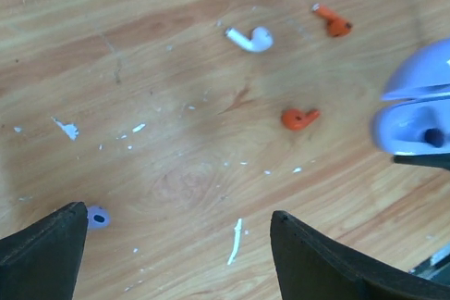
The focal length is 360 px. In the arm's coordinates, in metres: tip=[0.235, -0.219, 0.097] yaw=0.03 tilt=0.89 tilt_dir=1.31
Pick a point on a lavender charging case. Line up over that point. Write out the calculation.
Lavender charging case: at (427, 124)
Spot straight below the gripper: (132, 193)
Error right in the image ≈ 0.083 m
Error up in the image ≈ 0.039 m
Image right, in the arm's axes = (cos(yaw), sin(yaw)) = (cos(0.03), sin(0.03)) = (1.000, 0.030)
Image up, in the arm's axes = (-sin(yaw), cos(yaw)) = (-0.030, 1.000)
Move = error right × image right + error up × image up = 0.083 × (1.000, 0.030) + 0.039 × (-0.030, 1.000) = (0.082, 0.041) m
Target = tip + move = (0.235, -0.219) + (0.082, 0.041) = (0.317, -0.178) m
Distance to move = √(0.082² + 0.041²) = 0.092 m
Lined up already (within 0.02 m)? 0.092 ≥ 0.02, so no
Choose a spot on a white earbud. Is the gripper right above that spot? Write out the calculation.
White earbud: at (261, 42)
Spot straight below the gripper: (132, 193)
Error right in the image ≈ 0.084 m
Error up in the image ≈ 0.103 m
Image right, in the arm's axes = (cos(yaw), sin(yaw)) = (cos(0.03), sin(0.03)) = (1.000, 0.030)
Image up, in the arm's axes = (-sin(yaw), cos(yaw)) = (-0.030, 1.000)
Move = error right × image right + error up × image up = 0.084 × (1.000, 0.030) + 0.103 × (-0.030, 1.000) = (0.081, 0.106) m
Target = tip + move = (0.235, -0.219) + (0.081, 0.106) = (0.316, -0.113) m
Distance to move = √(0.081² + 0.106²) = 0.133 m
Lined up (within 0.02 m)? 0.133 ≥ 0.02, so no
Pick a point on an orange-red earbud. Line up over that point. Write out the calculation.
Orange-red earbud: at (339, 27)
Spot straight below the gripper: (132, 193)
Error right in the image ≈ 0.149 m
Error up in the image ≈ 0.122 m
Image right, in the arm's axes = (cos(yaw), sin(yaw)) = (cos(0.03), sin(0.03)) = (1.000, 0.030)
Image up, in the arm's axes = (-sin(yaw), cos(yaw)) = (-0.030, 1.000)
Move = error right × image right + error up × image up = 0.149 × (1.000, 0.030) + 0.122 × (-0.030, 1.000) = (0.145, 0.126) m
Target = tip + move = (0.235, -0.219) + (0.145, 0.126) = (0.380, -0.093) m
Distance to move = √(0.145² + 0.126²) = 0.192 m
Lined up already (within 0.02 m)? 0.192 ≥ 0.02, so no
